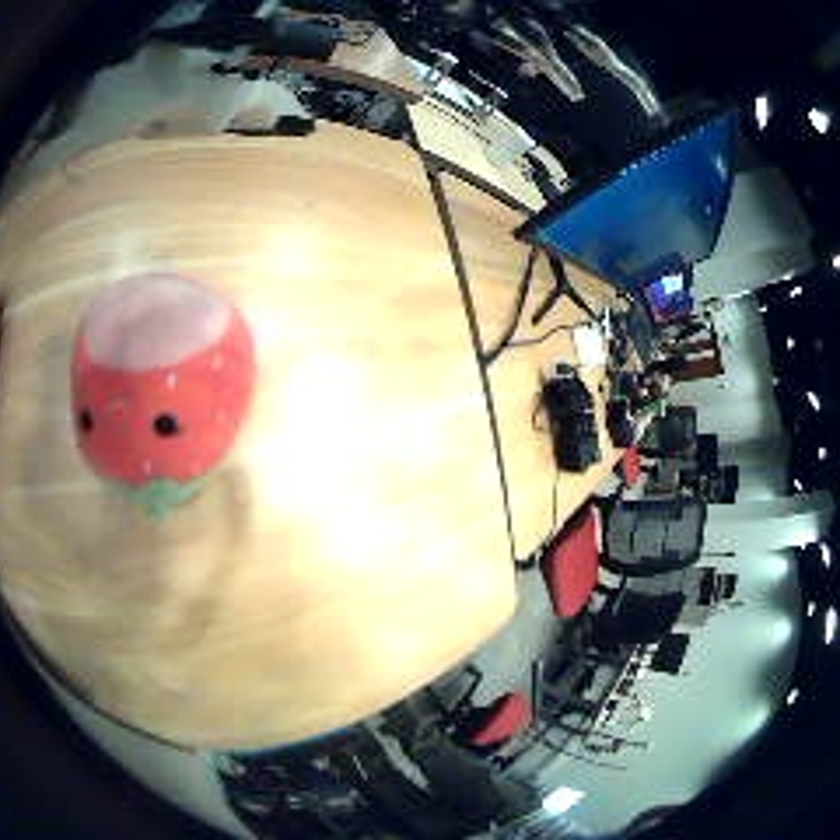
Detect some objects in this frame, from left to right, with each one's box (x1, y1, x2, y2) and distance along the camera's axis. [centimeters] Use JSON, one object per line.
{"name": "black electronic device", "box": [542, 364, 598, 472], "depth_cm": 45.8}
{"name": "red chair", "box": [542, 504, 602, 620], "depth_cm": 90.8}
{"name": "red chair", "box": [620, 448, 640, 486], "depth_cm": 161.1}

